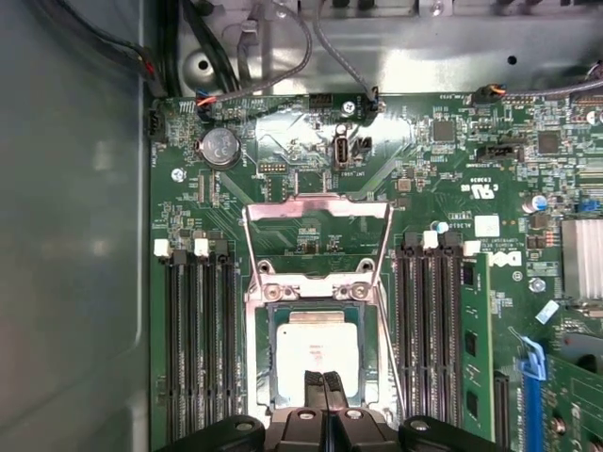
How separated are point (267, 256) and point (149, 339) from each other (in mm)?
78

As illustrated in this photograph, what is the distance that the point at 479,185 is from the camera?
0.668 ft

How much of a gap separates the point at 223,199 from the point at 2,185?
0.106 metres

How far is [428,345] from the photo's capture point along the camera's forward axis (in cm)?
19.8

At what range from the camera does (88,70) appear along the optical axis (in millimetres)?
153

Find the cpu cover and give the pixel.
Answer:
(317, 201)

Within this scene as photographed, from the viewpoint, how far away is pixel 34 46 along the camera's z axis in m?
0.122

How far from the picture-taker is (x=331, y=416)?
0.118 m

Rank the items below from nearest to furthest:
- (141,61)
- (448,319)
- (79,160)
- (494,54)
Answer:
(79,160) < (141,61) < (448,319) < (494,54)

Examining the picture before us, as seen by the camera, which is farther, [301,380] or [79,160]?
[301,380]

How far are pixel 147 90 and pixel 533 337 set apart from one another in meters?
0.250

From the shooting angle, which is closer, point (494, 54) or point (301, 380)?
point (301, 380)

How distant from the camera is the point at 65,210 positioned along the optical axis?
0.137m

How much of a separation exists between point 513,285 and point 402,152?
95 millimetres

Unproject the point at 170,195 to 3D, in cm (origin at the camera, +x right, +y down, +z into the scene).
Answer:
(-7.2, -1.9, 20.5)

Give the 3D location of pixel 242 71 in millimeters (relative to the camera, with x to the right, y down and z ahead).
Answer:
(-35, -95, 223)

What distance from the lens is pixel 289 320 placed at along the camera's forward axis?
19.4cm

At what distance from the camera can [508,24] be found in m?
0.221
